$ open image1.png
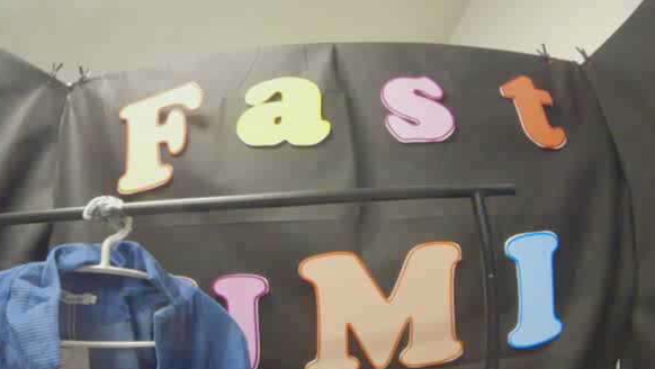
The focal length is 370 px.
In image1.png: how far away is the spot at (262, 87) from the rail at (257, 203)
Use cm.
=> ~68.5 centimetres.
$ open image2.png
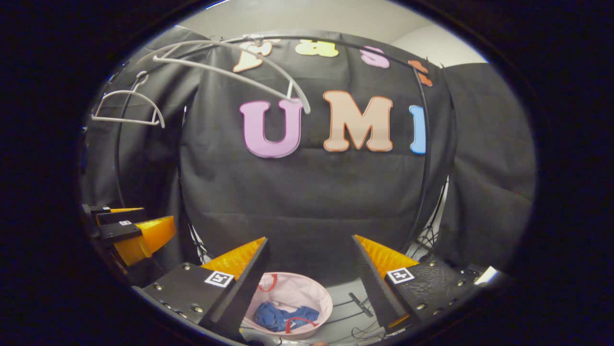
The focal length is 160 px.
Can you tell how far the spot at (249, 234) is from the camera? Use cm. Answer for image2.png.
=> ~65.8 centimetres.
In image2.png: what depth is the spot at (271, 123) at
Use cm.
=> ~62.6 centimetres.
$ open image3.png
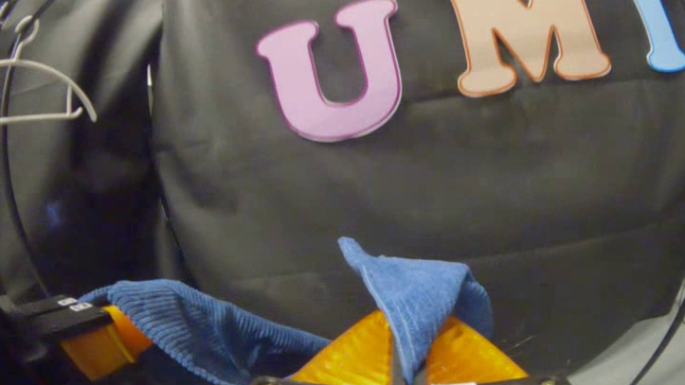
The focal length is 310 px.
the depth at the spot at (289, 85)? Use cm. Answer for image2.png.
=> ~58.7 centimetres.
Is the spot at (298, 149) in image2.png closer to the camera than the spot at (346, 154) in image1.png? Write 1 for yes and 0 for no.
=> 1
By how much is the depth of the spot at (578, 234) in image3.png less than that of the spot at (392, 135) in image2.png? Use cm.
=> 17.5 centimetres.
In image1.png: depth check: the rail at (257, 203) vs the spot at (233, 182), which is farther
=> The spot at (233, 182).
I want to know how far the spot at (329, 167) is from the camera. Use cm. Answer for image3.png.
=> ~58.4 centimetres.
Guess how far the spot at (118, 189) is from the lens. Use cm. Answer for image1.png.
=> ~84.4 centimetres.
